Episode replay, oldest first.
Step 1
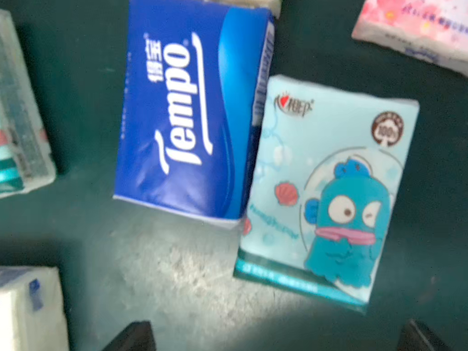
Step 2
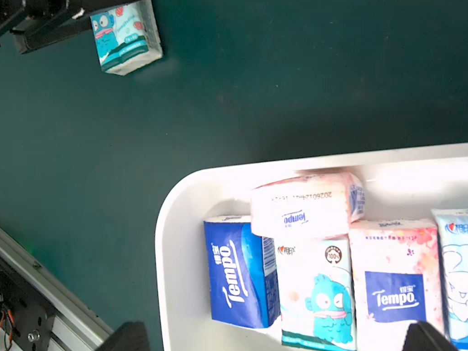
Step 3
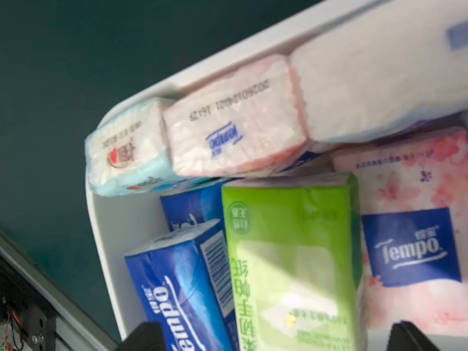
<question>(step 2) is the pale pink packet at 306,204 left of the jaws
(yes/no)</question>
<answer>no</answer>
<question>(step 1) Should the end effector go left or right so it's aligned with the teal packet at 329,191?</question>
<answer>right</answer>
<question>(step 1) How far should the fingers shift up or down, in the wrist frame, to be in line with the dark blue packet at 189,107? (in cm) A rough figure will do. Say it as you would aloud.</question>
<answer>up six centimetres</answer>
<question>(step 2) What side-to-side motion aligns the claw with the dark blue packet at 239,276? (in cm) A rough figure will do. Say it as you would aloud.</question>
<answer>left two centimetres</answer>
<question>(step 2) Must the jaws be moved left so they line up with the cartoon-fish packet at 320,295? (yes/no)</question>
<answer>no</answer>
